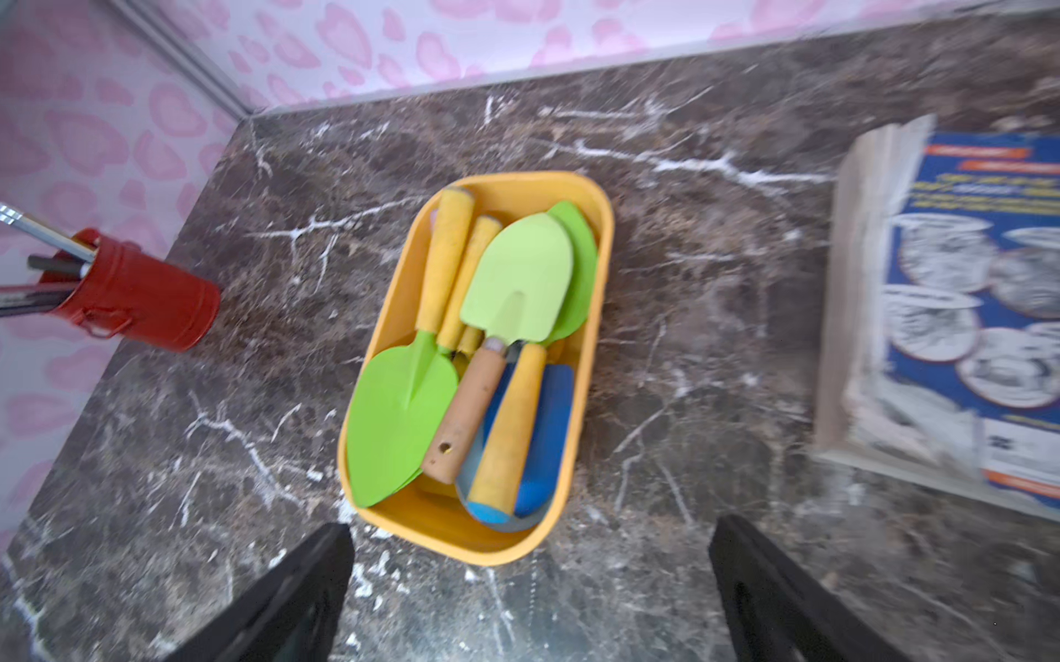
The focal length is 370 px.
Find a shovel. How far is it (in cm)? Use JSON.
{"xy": [520, 281], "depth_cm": 27.3}
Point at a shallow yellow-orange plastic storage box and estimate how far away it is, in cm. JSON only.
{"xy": [425, 516], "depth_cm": 24.6}
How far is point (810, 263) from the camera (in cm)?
25.8
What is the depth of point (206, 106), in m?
0.606
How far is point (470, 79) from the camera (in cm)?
45.8
